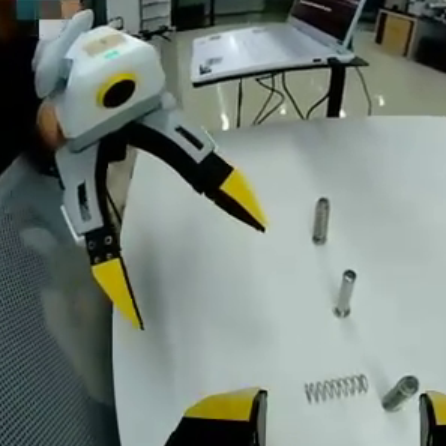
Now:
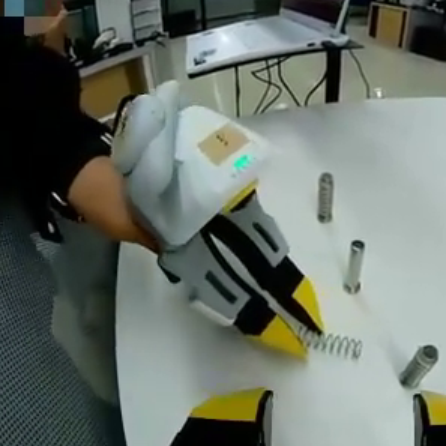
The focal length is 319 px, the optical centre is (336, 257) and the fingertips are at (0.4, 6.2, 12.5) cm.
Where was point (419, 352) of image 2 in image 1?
[401, 381]
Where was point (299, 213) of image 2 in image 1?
[295, 231]
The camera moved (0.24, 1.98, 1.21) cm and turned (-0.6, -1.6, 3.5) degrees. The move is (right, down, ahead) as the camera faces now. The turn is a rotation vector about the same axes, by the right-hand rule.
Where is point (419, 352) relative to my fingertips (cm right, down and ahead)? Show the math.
In image 1: (401, 381)
Lens distortion: too large to triangulate
Depth by eye ~ 20.5 cm
Right of the camera ~ 5.6 cm
Down from the camera ~ 6.4 cm
Offset = (right, down, depth) - fingertips = (5.6, 6.4, 20.5) - (0.4, 6.2, 12.5) = (5.2, 0.2, 8.0) cm
Would the fingertips close on that exact spot? no
